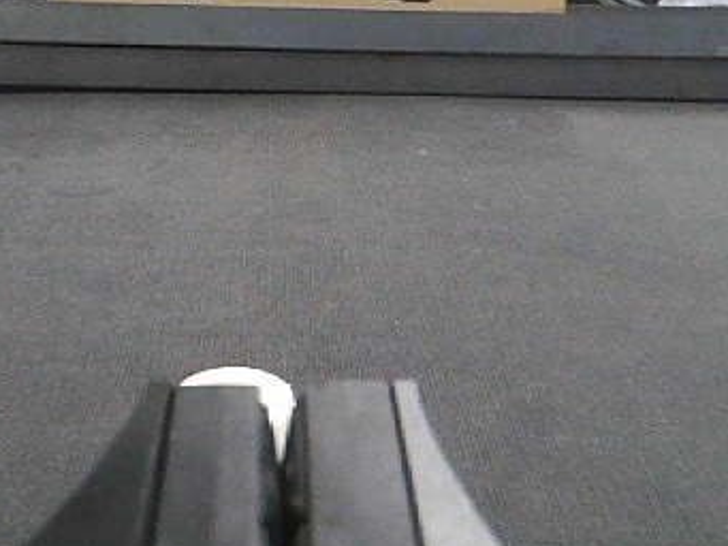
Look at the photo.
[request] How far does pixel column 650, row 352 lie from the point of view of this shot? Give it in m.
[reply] It's roughly 0.52m from the lens.
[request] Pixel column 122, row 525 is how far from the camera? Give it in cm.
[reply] Roughly 9cm.
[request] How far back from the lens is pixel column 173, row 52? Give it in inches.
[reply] Approximately 35in.
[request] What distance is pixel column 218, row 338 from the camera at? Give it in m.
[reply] Approximately 0.51m.
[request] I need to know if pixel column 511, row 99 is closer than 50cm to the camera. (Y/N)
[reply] N
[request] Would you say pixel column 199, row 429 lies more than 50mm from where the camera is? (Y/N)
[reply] Y
